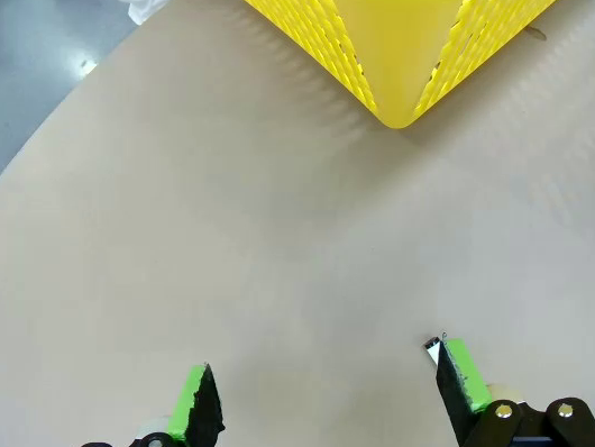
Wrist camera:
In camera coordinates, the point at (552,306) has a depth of 22 cm.
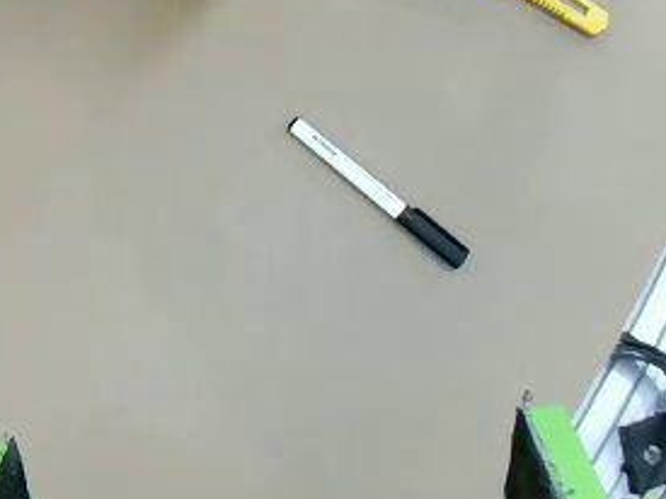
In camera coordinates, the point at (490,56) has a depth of 58 cm.
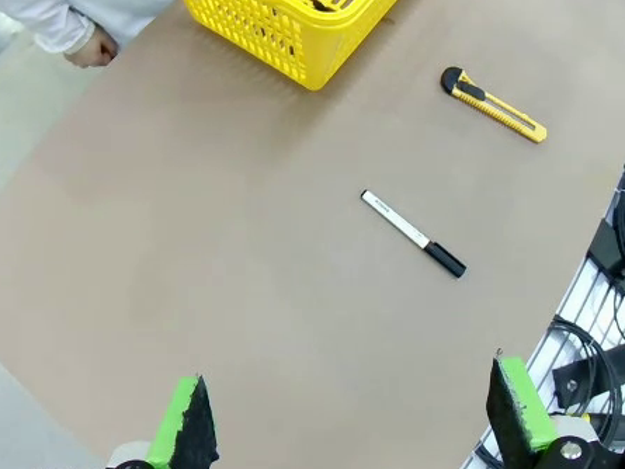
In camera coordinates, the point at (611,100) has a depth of 59 cm.
